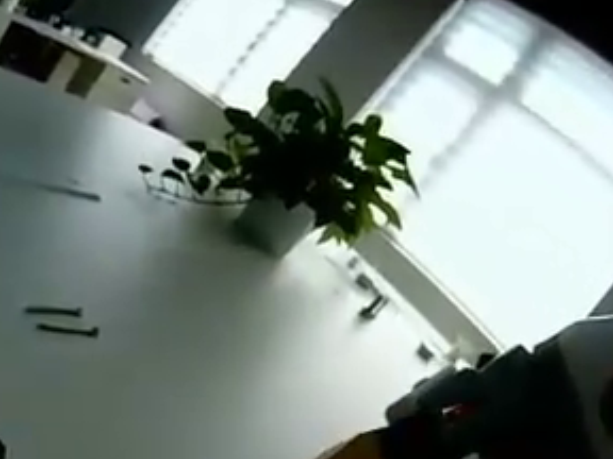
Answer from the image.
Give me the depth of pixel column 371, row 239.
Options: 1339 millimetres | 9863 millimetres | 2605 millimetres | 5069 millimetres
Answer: 2605 millimetres
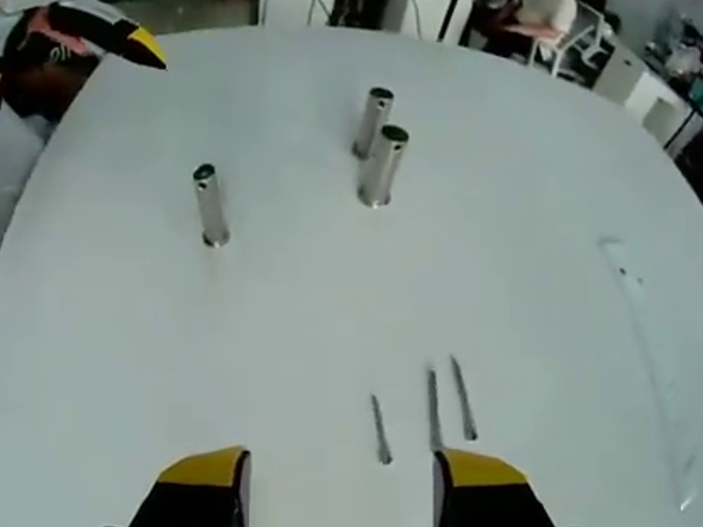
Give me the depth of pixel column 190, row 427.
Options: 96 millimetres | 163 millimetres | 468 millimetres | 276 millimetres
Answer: 163 millimetres
